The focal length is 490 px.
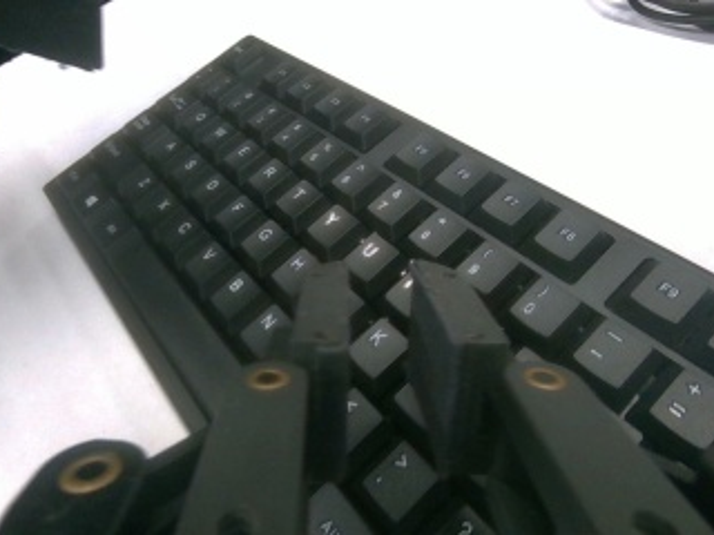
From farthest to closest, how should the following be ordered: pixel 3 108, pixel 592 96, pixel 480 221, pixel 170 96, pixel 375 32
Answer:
1. pixel 3 108
2. pixel 375 32
3. pixel 170 96
4. pixel 592 96
5. pixel 480 221

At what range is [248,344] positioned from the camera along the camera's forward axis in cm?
14.2

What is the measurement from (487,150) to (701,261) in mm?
81

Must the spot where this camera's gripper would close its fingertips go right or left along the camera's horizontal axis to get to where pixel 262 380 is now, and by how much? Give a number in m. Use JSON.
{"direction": "left", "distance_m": 0.018}

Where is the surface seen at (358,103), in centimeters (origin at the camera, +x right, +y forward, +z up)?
(0.0, 19.1, 6.5)

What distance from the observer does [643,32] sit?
212mm

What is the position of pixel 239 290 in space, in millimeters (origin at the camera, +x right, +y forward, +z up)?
(-37, 154, -7)

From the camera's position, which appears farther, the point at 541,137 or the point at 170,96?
the point at 170,96

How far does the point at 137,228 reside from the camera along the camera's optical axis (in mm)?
185

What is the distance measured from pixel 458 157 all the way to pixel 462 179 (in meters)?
0.01

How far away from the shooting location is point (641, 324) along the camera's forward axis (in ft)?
0.40

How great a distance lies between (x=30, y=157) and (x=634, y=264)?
29.4 cm

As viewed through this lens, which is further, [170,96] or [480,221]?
[170,96]

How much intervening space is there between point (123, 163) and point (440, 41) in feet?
0.53

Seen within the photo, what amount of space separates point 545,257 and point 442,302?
6.4 cm

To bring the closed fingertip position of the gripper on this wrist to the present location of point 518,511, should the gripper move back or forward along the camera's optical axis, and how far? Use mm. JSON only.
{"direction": "back", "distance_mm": 47}

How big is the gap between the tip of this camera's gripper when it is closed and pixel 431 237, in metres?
0.04

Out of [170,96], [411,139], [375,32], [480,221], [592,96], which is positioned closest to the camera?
[480,221]

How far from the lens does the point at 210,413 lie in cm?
12.3

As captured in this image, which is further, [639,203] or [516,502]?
[639,203]

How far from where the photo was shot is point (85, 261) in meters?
0.19

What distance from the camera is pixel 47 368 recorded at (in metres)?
0.18

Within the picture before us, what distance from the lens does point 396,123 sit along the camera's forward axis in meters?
0.18

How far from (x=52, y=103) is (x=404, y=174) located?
9.78 inches

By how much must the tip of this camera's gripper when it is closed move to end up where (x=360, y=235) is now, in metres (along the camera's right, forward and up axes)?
(-0.003, 0.045, 0.017)

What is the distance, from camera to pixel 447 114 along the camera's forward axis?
210 mm

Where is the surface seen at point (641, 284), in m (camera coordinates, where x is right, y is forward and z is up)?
(0.072, 0.125, -0.004)
